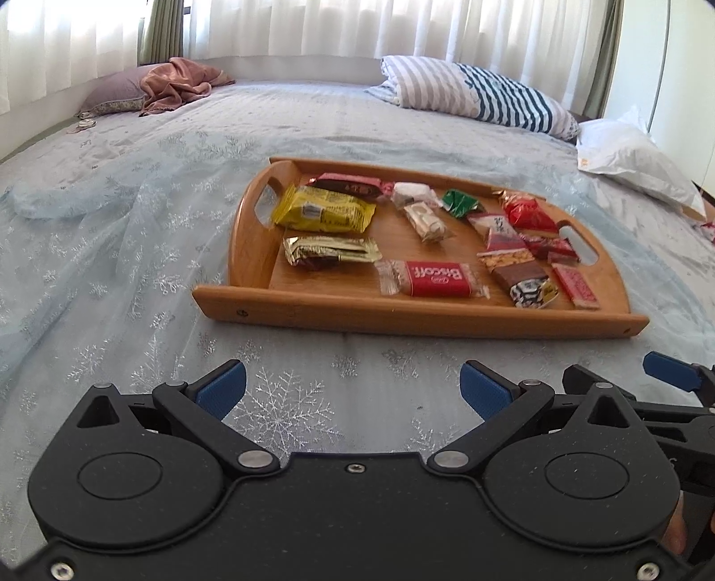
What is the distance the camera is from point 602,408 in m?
0.073

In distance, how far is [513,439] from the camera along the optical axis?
66 mm

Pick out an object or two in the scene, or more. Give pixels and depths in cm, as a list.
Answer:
- bed [134,233]: 23.9 cm

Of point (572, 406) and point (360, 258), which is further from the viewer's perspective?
point (360, 258)

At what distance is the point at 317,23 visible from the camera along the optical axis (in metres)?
1.218

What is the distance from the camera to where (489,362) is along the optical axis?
202mm

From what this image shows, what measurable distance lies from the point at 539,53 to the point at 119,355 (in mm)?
1989

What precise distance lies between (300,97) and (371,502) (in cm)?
114.3

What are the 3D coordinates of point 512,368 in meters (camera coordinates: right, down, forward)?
(0.104, 0.058, 0.198)

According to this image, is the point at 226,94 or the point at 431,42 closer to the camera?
the point at 226,94

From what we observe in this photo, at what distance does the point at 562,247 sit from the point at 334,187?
25.1 cm

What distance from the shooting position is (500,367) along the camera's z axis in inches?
7.82

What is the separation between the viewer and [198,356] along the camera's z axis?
0.177 meters

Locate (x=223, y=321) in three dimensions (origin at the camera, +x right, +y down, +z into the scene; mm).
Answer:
(-85, 26, 202)

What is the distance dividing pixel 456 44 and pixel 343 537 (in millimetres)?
1779

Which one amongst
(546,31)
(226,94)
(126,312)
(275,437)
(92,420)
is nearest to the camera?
(92,420)

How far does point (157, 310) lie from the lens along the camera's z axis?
19.8cm

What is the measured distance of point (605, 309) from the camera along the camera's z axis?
250 mm
